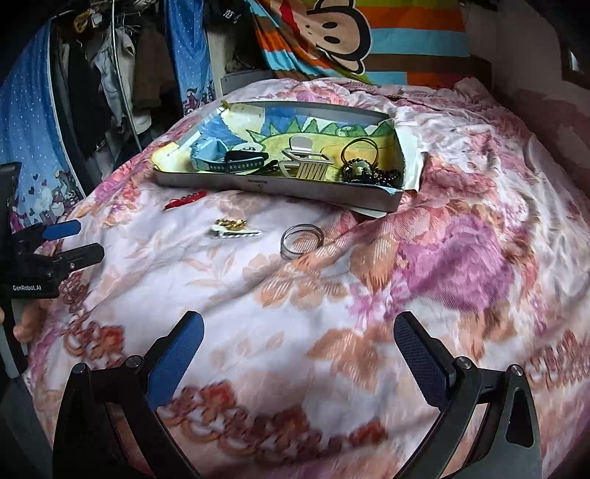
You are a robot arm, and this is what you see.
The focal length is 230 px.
How far does the spot at [226, 255] lie from the point of view of this shot in centimetres? Round it. 20
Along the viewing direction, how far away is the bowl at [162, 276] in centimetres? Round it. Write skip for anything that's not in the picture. skip
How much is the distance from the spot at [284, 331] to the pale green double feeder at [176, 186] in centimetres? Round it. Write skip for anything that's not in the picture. skip
If I'm looking through this camera, how far away is the floral bedspread at [442, 258] in centimetres? Round it. Write skip for anything that's not in the picture. 18
